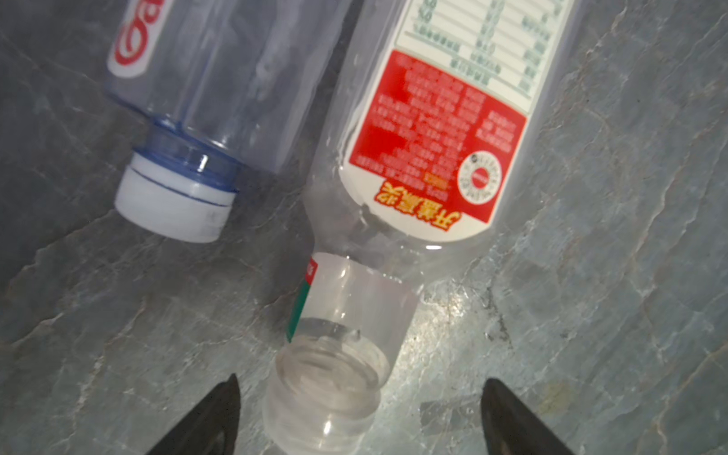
Estimate the camera's range to the surface at x=128, y=438.
=> Somewhere near 13.4 cm.
quick q: the surface at x=279, y=181 farther from cam than the white cap at x=176, y=200?
=> yep
How much farther off is the surface at x=69, y=117 than the surface at x=279, y=83?
=> Roughly 2.6 cm farther from the camera.
I need the depth offset of the surface at x=680, y=407 relative to the surface at x=227, y=69, please.
=> It's 10.3 cm deeper.
Give the 3D distance separating the white cap at x=176, y=200 and the surface at x=279, y=181.
=> Straight line: 4.8 cm.
At what distance from the camera does the surface at x=1, y=217 appear?
=> Estimated at 11.6 cm.
what's the real distance the surface at x=227, y=69 to the surface at x=279, y=83
=> Estimated: 1.5 cm.
